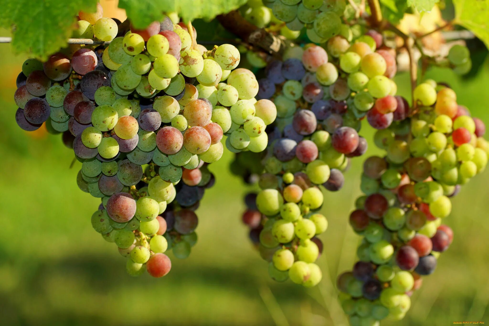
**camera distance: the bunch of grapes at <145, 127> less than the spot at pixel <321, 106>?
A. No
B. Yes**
B

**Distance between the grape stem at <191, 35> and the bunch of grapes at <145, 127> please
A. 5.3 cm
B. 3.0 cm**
A

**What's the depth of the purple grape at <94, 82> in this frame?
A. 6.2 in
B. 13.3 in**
B

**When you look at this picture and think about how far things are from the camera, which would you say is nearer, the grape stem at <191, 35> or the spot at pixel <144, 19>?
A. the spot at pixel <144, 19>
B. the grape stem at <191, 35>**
A

